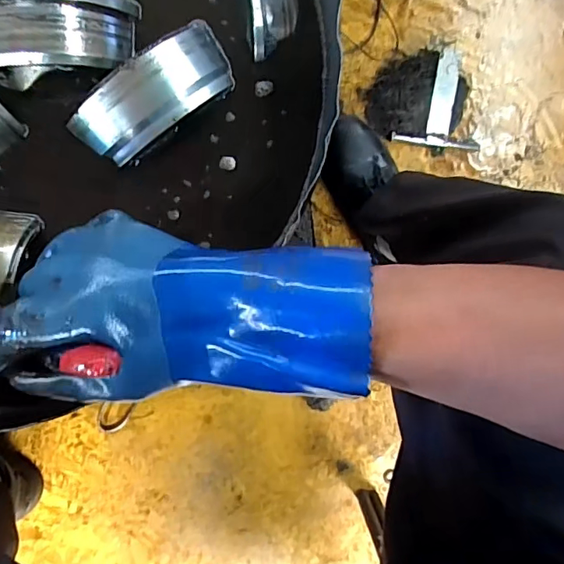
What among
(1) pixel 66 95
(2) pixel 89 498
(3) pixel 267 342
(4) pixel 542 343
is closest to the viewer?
(4) pixel 542 343

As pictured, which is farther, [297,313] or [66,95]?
[66,95]

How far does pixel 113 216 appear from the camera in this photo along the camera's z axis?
32.0 centimetres

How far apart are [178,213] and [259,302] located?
188 millimetres

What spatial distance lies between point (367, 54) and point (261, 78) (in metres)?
0.44

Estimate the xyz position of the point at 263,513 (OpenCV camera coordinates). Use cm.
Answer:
(-2.9, 36.7, 80.1)

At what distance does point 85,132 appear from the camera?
0.40 meters

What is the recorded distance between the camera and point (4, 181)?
1.338ft

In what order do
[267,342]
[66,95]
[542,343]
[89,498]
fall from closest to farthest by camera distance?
[542,343] < [267,342] < [66,95] < [89,498]

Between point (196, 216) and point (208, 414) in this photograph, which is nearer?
point (196, 216)

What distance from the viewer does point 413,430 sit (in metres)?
0.46

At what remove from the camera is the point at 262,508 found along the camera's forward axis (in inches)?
31.51

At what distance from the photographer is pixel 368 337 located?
0.822 ft

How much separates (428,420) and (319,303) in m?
0.23

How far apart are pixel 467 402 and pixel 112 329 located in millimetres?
187

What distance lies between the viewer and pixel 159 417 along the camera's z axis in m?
0.78

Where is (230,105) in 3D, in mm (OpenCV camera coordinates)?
(-43, -148, 424)

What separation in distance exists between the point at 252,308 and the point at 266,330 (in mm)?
15

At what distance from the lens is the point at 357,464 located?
82.2 centimetres

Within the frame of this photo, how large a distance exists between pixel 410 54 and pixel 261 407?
0.61m

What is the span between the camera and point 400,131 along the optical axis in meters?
0.79

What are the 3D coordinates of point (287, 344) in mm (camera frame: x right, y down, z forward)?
(3, 33, 266)

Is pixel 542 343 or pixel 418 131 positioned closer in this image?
pixel 542 343
